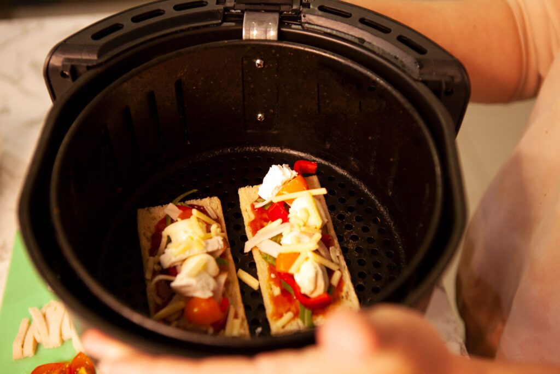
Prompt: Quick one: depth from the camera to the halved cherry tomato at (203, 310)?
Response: 38.6 cm

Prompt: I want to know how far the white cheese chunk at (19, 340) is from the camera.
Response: 46.6 cm

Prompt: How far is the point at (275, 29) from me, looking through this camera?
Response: 42.9 cm

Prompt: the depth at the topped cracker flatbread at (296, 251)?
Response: 41.3 cm

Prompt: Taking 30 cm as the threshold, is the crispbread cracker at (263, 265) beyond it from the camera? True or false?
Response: true

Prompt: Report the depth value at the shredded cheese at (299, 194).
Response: 43.8 cm

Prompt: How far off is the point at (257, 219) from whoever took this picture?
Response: 45.0 cm

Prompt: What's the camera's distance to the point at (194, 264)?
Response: 39.8 cm

